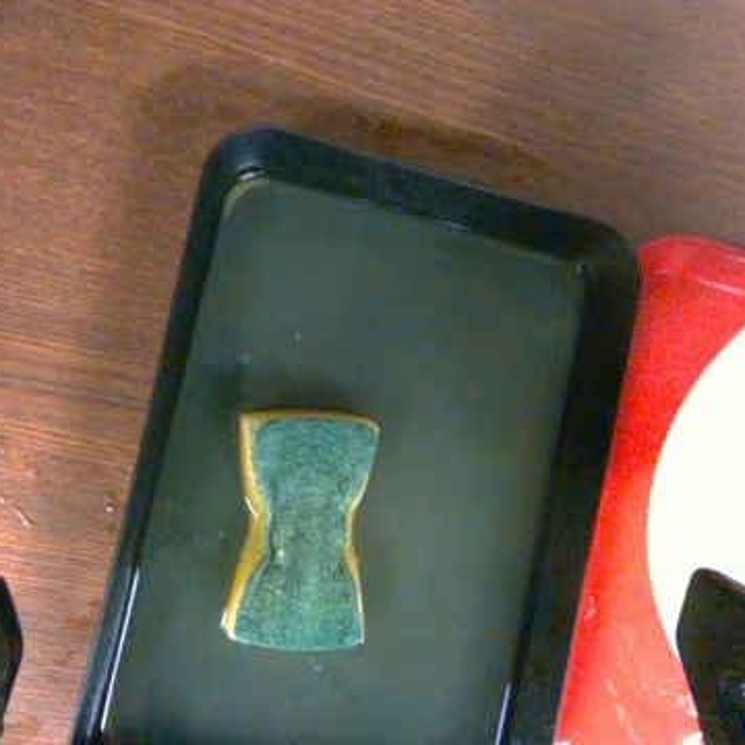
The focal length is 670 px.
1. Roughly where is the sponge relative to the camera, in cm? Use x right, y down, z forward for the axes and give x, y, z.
(-1.9, 3.0, 27.0)
